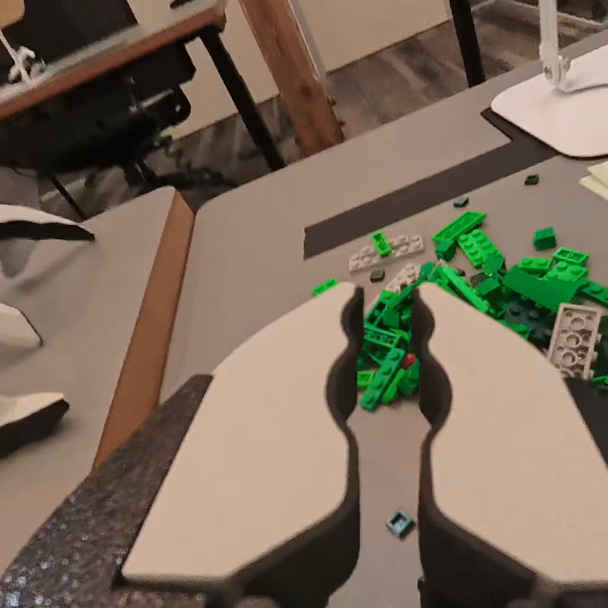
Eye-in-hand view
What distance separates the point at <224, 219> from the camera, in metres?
0.484 metres.

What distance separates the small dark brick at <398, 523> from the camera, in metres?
0.186 metres.

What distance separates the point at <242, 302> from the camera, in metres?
0.359 metres.

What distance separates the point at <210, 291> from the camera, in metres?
0.392 metres.

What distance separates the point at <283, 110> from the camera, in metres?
3.392 metres.

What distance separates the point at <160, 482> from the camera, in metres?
0.078 metres.

